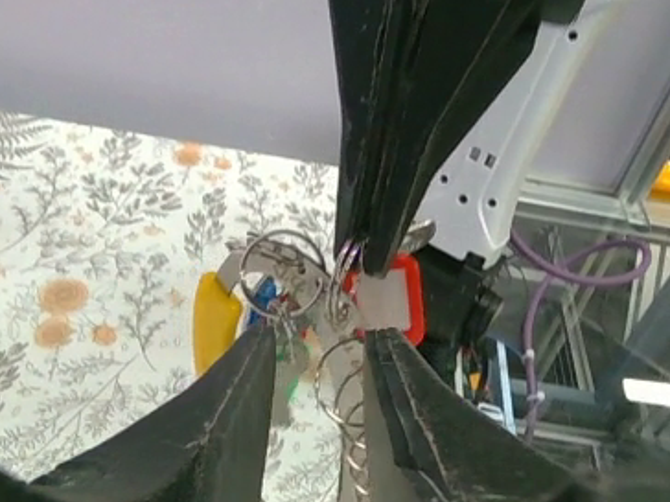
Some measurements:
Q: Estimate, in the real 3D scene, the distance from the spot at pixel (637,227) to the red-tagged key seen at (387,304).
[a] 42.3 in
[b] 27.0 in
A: b
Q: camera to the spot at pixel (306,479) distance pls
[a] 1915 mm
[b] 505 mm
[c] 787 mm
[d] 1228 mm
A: b
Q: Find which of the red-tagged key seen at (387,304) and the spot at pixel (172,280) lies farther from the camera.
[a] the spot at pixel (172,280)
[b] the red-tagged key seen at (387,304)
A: a
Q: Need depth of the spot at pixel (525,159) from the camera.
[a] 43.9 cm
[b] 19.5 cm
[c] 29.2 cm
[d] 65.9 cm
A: a
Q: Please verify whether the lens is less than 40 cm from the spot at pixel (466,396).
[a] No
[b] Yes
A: a
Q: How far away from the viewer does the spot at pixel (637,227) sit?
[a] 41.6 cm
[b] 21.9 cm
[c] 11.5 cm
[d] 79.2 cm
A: d
